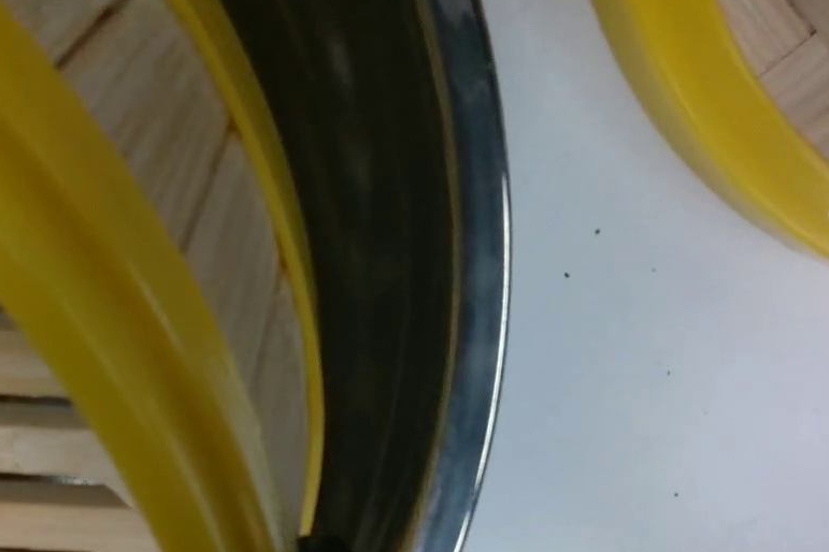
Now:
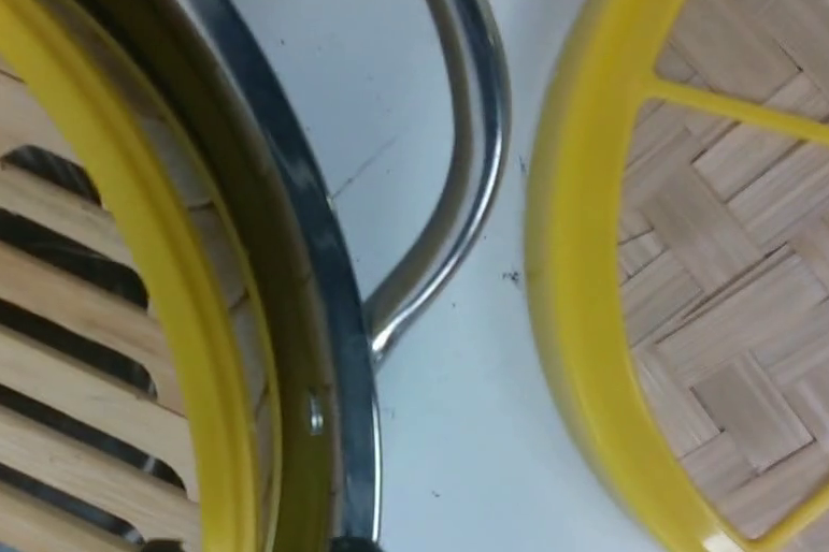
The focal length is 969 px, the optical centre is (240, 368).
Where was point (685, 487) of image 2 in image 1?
[767, 112]
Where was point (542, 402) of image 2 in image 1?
[587, 37]
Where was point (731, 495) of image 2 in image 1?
[821, 118]
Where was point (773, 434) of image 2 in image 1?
out of view
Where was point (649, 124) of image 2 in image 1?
out of view
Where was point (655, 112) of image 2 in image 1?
out of view
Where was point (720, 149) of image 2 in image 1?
out of view
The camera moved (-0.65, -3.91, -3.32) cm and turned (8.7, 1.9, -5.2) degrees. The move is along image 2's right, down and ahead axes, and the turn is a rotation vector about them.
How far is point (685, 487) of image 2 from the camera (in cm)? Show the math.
Same point in image 1: (767, 112)
Lens distortion: small
Corrected for the turn = (767, 112) rotated by (-8.7, -1.9, 5.2) degrees = (728, 312)
Disparity in y = 312 - 487 = -175 px
Pixels from centre = 312 - 368 = -56 px
Depth = (focal length * move down - pixels from centre * move ahead) / disparity = (969 * (-3.91) - (-56) * (-3.32)) / (-175) = (-3788.79 - 185.92) / (-175) = -3974.71 / (-175) = 22.7 cm
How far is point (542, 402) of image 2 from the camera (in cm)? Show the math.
Same point in image 1: (587, 37)
Lens distortion: small
Corrected for the turn = (587, 37) rotated by (-8.7, -1.9, 5.2) degrees = (560, 226)
Disparity in y = 226 - 402 = -176 px
Pixels from centre = 226 - 368 = -142 px
Depth = (focal length * move down - pixels from centre * move ahead) / disparity = (969 * (-3.91) - (-142) * (-3.32)) / (-176) = (-3788.79 - 471.44) / (-176) = -4260.23 / (-176) = 24.2 cm
